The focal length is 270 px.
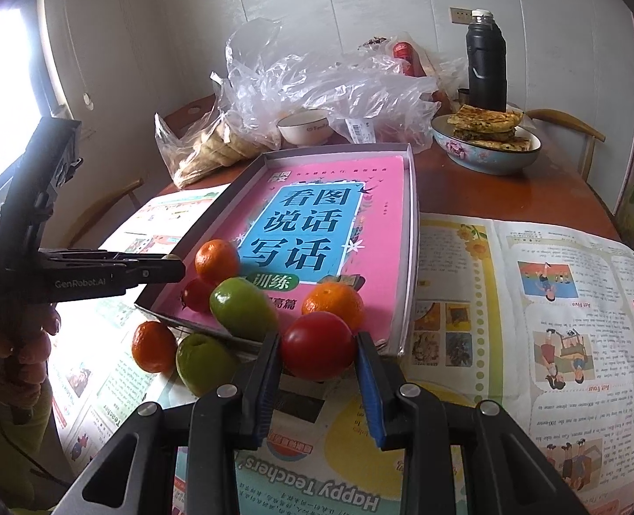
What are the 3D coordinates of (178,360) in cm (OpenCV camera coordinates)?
(-8.7, 6.4, 14.5)

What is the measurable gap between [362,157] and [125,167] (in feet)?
3.600

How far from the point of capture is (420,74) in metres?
0.468

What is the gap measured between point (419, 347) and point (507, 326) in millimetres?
72

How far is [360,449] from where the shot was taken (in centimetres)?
12.5

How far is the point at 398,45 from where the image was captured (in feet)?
1.470

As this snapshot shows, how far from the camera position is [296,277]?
22.6 cm

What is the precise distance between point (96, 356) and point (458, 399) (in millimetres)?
344

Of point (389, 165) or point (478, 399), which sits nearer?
point (478, 399)

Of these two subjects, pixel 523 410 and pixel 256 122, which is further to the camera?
pixel 256 122

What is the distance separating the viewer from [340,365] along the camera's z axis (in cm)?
10.4

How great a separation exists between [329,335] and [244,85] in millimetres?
493

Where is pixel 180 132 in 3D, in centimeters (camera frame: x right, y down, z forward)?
(-58.3, -54.1, 96.7)

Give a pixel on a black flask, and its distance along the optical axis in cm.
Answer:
[486, 66], 41.1 cm

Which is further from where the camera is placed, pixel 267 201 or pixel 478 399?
pixel 267 201

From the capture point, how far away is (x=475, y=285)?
0.191 metres

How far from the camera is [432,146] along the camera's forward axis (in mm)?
401

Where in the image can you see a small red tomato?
[196, 295]

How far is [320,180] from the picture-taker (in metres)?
0.351
